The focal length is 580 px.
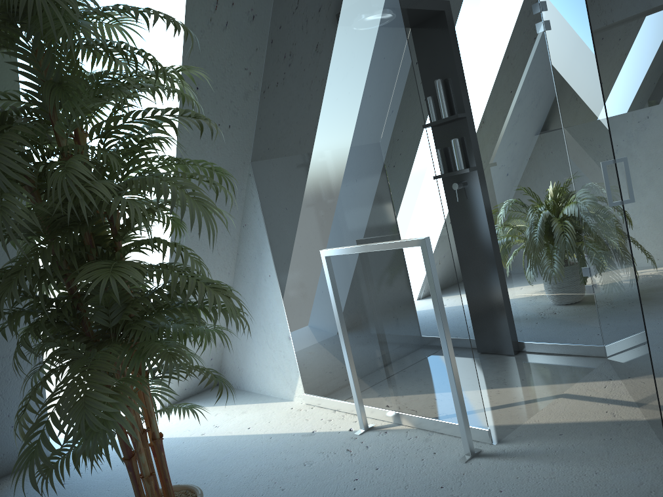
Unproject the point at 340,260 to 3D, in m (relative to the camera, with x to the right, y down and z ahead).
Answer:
(0.04, 0.06, 2.74)

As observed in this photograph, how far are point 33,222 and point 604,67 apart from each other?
4.61 metres

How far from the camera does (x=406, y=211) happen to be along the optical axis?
2.35 m

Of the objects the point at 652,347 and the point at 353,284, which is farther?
the point at 652,347

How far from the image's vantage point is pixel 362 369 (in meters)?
2.79

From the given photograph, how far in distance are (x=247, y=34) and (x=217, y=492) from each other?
2.02m

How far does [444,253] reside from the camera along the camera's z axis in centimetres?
225

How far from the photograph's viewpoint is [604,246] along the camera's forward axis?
2355mm

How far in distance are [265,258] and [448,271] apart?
1.26m

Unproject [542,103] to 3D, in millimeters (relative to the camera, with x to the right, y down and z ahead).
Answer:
(1042, -719, 2875)

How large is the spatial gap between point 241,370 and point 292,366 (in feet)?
1.97

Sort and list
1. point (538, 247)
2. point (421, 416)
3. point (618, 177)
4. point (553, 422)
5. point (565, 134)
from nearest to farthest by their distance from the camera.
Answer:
point (618, 177), point (553, 422), point (421, 416), point (565, 134), point (538, 247)

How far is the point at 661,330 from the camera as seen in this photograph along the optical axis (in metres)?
3.12

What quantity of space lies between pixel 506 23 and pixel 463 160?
0.73 m

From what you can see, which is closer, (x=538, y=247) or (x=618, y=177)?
(x=618, y=177)

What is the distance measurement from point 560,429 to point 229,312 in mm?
1516

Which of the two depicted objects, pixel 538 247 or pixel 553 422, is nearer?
pixel 553 422

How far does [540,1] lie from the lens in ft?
8.96

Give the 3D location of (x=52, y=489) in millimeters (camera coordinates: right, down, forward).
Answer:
(-1360, 1173, 2834)

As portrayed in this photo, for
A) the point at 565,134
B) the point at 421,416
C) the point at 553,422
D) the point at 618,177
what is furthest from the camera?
the point at 565,134

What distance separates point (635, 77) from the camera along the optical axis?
14.8ft

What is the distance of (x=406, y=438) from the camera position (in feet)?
8.23

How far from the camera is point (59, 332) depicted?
1.78m
